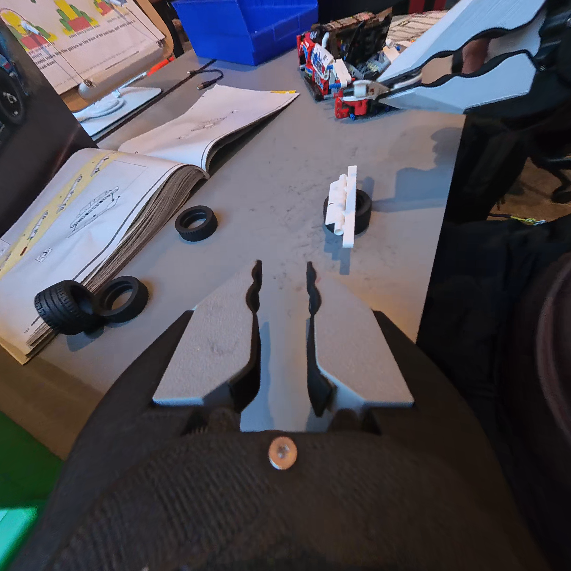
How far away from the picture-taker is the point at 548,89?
0.168 meters

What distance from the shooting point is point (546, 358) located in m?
0.195

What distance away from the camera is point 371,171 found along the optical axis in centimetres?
27.3

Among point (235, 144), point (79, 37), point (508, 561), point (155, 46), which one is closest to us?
point (508, 561)

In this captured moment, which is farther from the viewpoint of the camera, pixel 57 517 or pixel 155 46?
pixel 155 46

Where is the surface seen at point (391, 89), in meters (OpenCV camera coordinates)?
(0.080, -0.148, 0.180)

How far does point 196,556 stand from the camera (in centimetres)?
3.8

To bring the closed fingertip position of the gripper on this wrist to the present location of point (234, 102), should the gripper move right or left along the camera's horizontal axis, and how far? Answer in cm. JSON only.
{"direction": "left", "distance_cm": 9.4}

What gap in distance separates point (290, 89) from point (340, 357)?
1.730 feet

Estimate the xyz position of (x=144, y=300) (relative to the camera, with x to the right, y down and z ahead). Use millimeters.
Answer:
(-128, 14, 218)

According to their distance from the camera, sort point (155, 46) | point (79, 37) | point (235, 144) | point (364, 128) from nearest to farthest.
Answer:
point (364, 128) < point (235, 144) < point (79, 37) < point (155, 46)

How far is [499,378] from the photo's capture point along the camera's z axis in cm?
23.4

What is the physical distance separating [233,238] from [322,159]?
0.158 meters

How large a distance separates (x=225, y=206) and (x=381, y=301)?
20.3cm

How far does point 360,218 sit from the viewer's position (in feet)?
0.691

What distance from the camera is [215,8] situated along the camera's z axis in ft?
1.649

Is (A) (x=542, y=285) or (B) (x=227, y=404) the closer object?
(B) (x=227, y=404)

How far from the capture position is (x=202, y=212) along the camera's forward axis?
0.267m

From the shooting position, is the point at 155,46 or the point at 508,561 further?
the point at 155,46

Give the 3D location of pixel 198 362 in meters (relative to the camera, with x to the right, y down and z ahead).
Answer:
(-0.027, 0.024, 0.073)

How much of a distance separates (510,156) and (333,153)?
73.9 centimetres

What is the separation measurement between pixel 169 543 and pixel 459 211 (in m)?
1.080

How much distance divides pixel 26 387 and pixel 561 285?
438 mm

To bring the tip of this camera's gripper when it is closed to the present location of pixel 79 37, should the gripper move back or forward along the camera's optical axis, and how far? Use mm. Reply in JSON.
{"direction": "forward", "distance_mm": 244}

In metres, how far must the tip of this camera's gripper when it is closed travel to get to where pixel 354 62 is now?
0.391

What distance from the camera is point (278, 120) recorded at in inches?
14.94

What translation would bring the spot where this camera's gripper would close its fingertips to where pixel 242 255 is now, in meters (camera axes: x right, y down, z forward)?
(-0.042, -0.014, 0.082)
